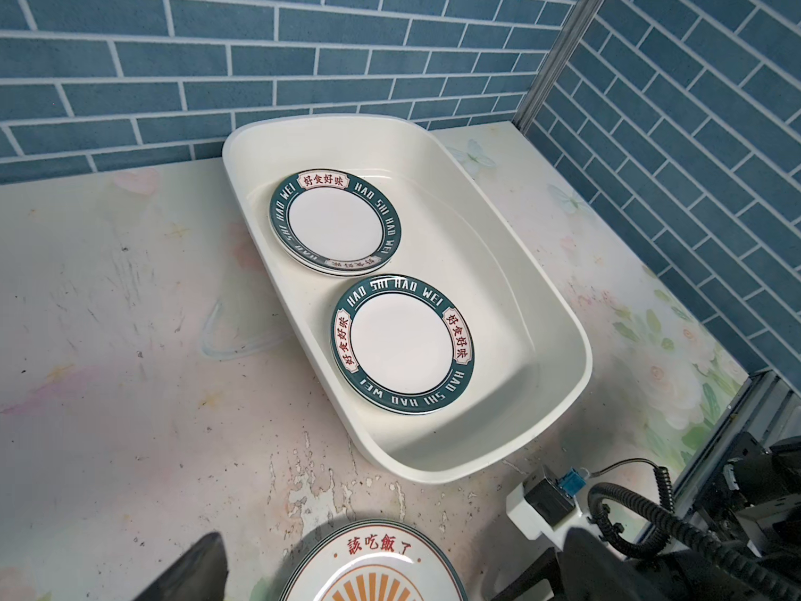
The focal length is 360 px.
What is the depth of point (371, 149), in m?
0.558
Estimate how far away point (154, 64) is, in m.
0.427
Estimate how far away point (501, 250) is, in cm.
51.5
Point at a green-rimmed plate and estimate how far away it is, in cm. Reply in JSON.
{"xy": [333, 217], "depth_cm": 50.9}
